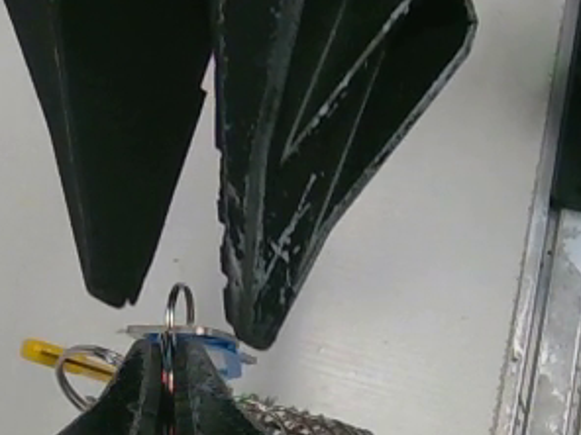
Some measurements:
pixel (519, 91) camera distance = 545mm.
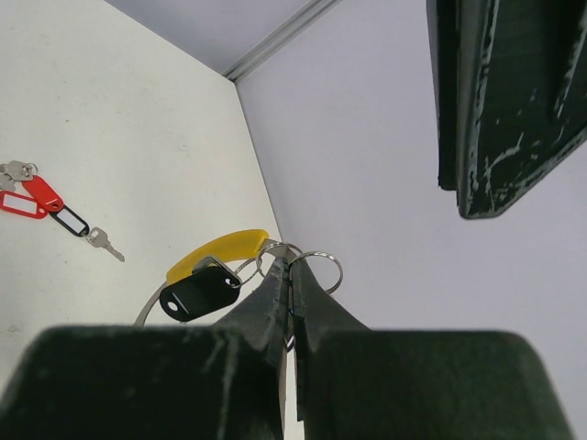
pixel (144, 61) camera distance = 637mm.
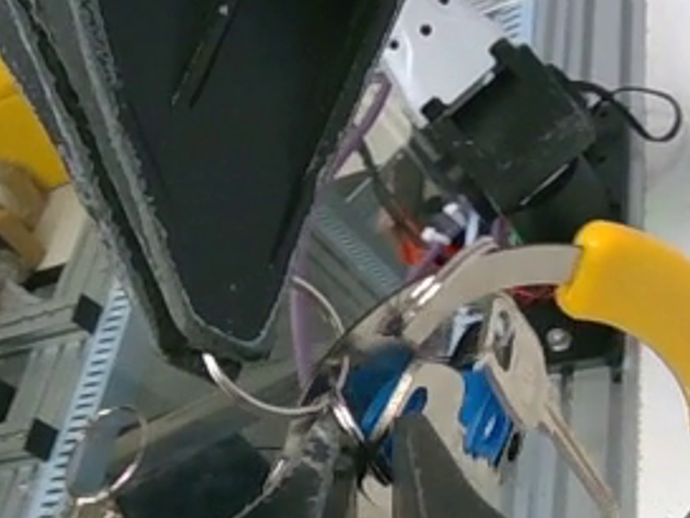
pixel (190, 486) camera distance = 712mm.
